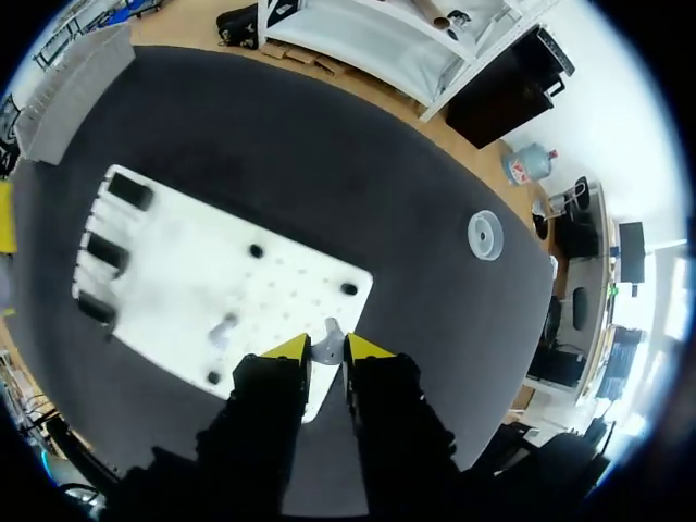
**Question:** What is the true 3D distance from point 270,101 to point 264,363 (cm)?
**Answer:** 23.5cm

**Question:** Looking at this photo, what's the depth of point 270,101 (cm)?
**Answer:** 19.5cm

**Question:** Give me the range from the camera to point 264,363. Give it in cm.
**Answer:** 9.5cm

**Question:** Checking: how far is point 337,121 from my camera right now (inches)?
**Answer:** 8.3in

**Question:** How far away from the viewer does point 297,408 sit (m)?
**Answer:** 0.075m

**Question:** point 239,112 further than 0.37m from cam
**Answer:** No

